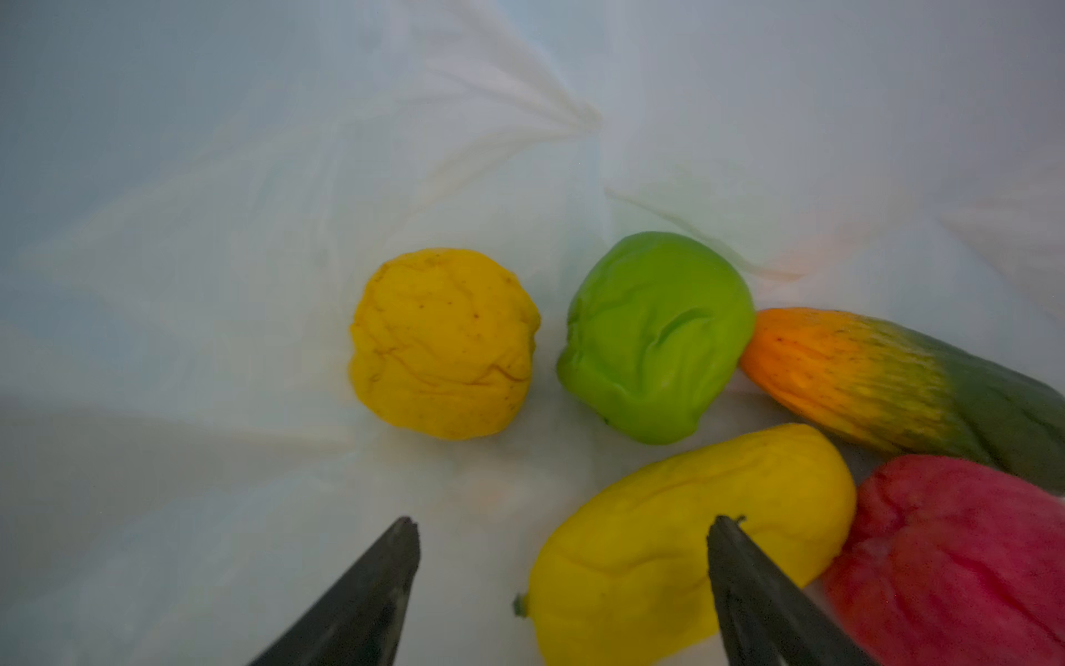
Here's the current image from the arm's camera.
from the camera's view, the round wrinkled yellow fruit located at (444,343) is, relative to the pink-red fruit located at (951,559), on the left.
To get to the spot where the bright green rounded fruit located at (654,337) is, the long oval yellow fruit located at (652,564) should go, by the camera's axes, 4mm right, 63mm up and 13mm forward.
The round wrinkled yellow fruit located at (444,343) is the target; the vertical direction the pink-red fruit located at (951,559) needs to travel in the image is up.
